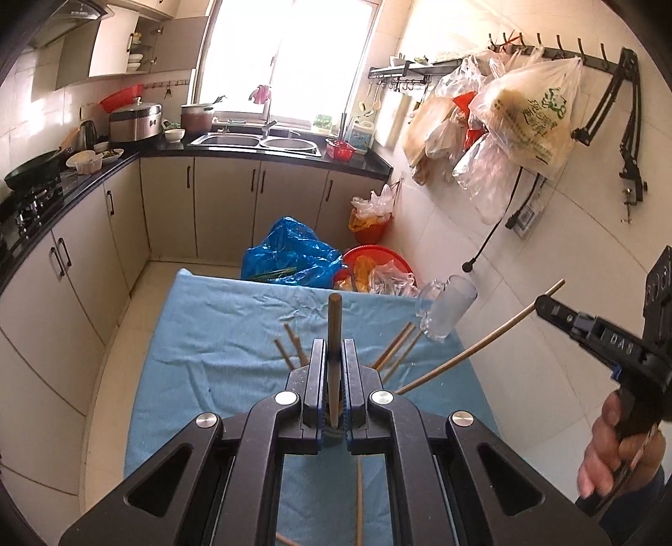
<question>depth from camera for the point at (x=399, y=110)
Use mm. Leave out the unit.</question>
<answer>1180</answer>
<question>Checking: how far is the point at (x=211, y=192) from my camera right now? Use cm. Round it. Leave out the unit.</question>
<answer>126</answer>
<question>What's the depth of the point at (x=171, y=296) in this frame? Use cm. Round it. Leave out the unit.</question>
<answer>48</answer>
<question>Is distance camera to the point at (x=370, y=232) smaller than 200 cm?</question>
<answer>Yes.</answer>
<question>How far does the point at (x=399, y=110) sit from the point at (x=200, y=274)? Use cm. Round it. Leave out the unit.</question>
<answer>154</answer>
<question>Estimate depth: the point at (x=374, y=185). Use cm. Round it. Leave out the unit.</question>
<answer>139</answer>
